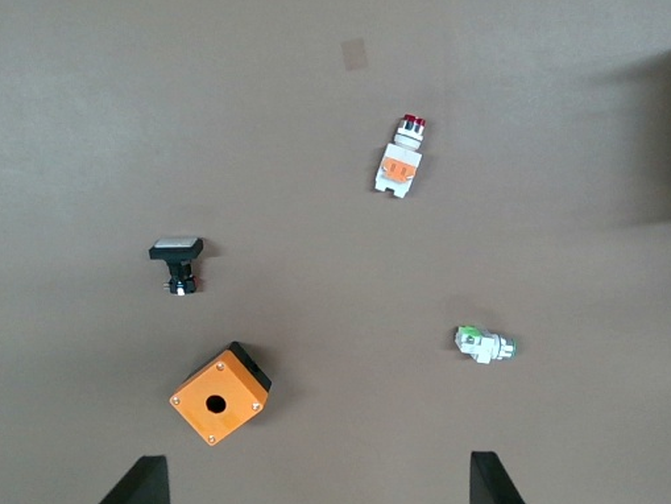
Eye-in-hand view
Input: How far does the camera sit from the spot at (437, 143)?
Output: 55.1 centimetres
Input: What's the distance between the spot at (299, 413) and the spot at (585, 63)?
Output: 50.5 centimetres
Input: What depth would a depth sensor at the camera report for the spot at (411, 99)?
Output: 54.4 centimetres
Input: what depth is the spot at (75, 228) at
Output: 58.4 centimetres
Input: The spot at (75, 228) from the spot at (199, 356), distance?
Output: 20.0 centimetres
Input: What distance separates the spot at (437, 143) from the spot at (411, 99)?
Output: 5.3 centimetres
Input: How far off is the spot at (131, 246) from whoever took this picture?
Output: 58.5 centimetres
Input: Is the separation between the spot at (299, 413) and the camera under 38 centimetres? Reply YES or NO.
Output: NO
